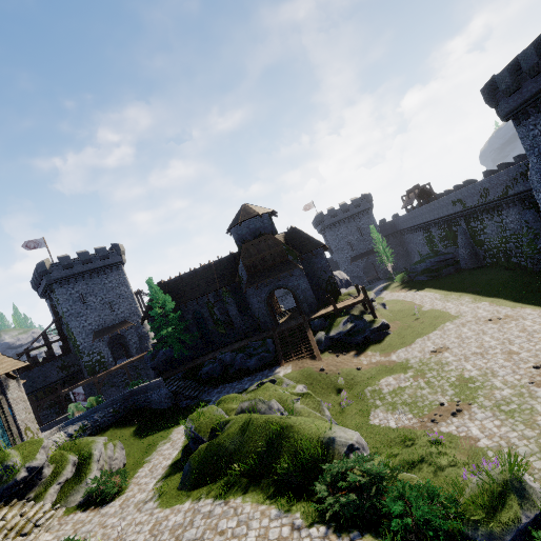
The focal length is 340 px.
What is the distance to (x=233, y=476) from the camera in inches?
484

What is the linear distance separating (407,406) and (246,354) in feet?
50.8

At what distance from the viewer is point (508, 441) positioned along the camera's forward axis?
42.8 feet

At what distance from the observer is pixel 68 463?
1682 centimetres

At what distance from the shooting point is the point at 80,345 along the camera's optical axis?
1817 inches

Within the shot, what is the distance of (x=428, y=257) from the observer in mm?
50965

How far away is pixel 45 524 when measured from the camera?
1410 cm

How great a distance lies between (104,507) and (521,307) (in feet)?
94.9

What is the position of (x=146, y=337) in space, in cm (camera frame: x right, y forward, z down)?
(-1910, 5177, 1030)

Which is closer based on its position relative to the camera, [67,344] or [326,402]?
[326,402]

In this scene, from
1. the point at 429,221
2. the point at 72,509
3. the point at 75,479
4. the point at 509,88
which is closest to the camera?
the point at 72,509

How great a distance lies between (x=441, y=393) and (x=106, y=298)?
46.1 m

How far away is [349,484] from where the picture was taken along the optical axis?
974 cm

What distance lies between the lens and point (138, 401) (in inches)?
1127

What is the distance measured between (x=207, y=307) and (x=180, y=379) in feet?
29.5

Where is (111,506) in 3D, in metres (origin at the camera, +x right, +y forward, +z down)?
(-6.84, 14.47, 10.12)

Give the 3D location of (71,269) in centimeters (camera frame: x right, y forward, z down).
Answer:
(-2833, 4733, -7)

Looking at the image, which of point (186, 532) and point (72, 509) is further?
point (72, 509)

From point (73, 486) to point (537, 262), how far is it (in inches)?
1575

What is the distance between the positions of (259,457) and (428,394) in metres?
10.8

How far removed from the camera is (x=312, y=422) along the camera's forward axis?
13286 millimetres

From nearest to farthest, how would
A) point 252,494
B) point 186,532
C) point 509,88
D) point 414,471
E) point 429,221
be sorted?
point 186,532 < point 252,494 < point 414,471 < point 509,88 < point 429,221
